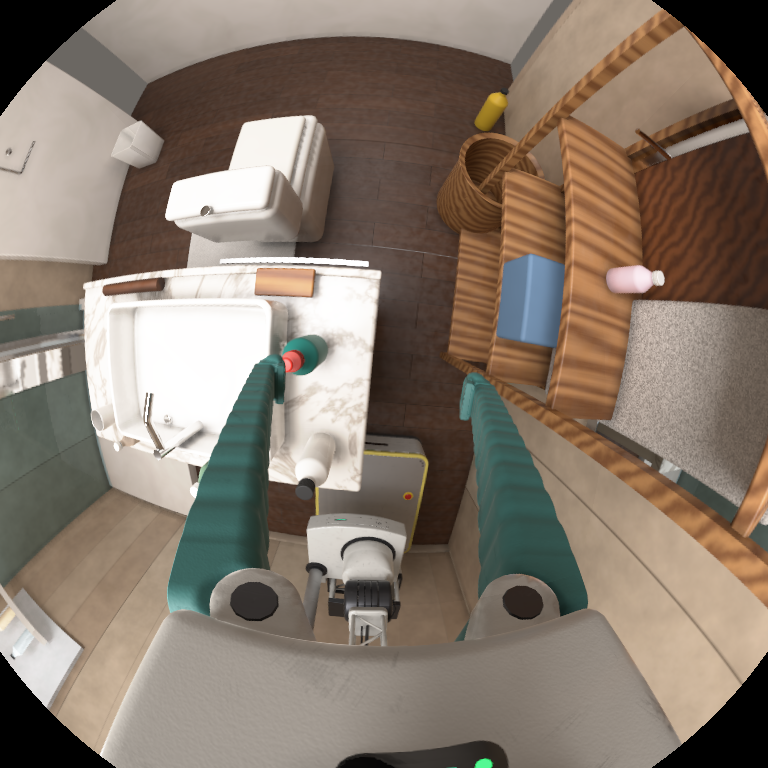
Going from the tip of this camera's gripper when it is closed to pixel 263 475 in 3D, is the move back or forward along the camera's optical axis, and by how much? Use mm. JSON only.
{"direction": "back", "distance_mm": 204}

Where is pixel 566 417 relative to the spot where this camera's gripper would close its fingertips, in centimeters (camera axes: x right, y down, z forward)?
(35.6, 6.4, 15.2)

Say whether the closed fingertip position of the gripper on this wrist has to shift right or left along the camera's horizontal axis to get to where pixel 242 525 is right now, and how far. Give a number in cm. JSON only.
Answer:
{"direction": "left", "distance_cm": 2.7}

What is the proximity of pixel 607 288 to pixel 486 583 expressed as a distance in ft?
2.137

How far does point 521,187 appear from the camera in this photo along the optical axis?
0.704 metres

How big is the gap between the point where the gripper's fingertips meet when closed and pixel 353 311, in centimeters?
31.7

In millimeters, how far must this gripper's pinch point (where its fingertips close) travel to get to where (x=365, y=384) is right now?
312

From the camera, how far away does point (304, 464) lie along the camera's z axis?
0.498 m

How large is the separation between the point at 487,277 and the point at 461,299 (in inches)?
7.15

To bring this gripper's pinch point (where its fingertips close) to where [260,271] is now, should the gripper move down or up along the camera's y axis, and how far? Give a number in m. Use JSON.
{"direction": "up", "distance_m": 0.235}

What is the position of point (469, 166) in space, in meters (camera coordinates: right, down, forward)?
(0.414, -1.054, 1.039)

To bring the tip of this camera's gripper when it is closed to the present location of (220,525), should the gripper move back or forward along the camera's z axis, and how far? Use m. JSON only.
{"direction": "back", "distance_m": 0.244}

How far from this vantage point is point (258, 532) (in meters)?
0.064

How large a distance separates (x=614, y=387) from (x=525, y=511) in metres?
0.652

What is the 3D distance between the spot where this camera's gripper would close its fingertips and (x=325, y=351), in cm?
27.9

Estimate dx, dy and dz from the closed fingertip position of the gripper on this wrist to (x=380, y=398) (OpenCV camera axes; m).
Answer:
(-0.008, 0.075, 1.152)

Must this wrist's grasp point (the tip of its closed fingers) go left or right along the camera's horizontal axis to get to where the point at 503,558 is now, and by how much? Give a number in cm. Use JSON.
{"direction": "right", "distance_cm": 4.4}

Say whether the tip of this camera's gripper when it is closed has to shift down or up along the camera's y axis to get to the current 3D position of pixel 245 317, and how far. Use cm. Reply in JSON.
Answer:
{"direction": "up", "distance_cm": 14.7}

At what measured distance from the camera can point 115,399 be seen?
1.605 feet

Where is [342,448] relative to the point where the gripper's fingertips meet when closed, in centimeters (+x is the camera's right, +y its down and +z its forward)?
(-8.7, 15.2, 34.4)
